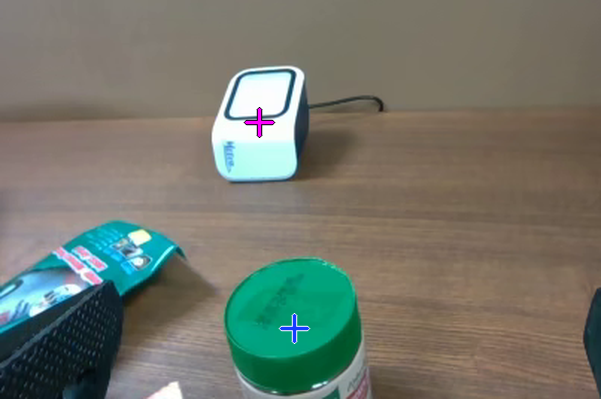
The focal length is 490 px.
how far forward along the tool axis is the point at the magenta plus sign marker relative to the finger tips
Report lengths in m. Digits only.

0.388

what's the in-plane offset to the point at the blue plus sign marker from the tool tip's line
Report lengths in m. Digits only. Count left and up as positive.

[+0.028, -0.103]

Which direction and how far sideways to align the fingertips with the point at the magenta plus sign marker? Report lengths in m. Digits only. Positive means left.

+0.099

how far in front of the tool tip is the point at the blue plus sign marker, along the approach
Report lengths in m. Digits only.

0.092

